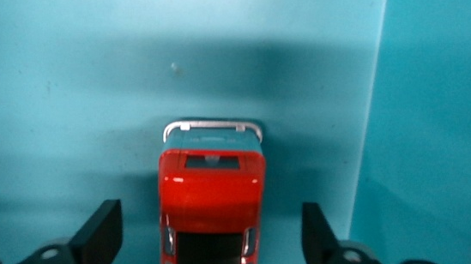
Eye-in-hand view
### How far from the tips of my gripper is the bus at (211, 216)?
3.0 centimetres

